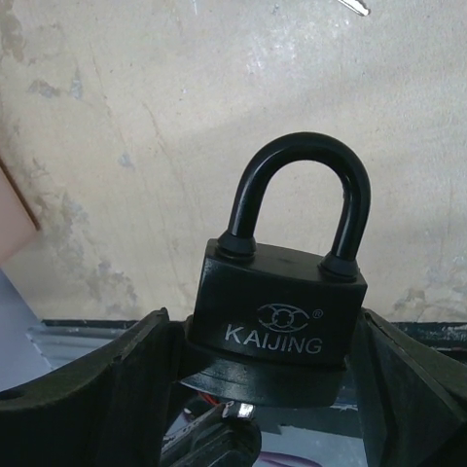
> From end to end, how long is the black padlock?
Maybe 8.6 centimetres.
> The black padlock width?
5.1 centimetres or so.
